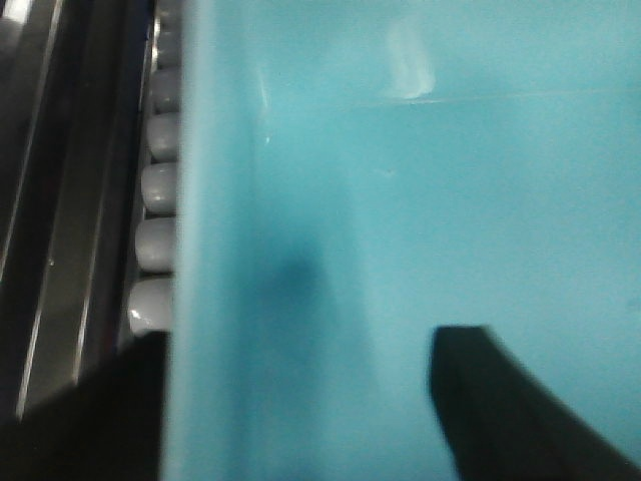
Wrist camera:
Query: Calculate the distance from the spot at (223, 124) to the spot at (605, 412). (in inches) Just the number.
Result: 6.8
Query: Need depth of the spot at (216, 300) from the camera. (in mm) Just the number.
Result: 162
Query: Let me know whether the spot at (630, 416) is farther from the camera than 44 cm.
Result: No
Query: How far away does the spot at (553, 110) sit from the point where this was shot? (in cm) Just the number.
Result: 21.9
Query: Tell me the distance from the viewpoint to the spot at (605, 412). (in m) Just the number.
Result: 0.183
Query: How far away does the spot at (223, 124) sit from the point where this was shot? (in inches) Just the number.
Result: 6.7
